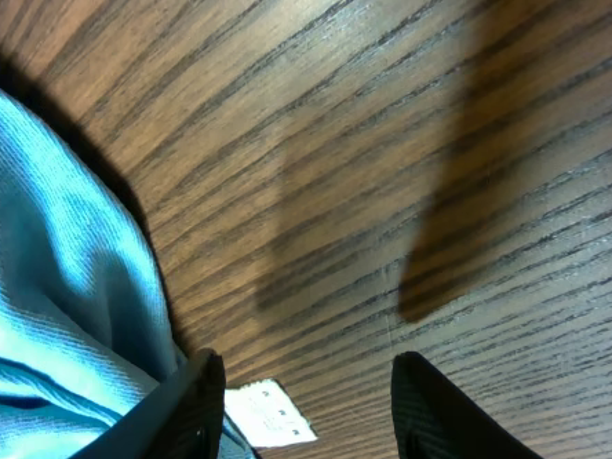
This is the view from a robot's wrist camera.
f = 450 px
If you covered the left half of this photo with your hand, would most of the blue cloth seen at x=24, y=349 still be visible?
No
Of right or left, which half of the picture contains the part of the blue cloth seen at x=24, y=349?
Left
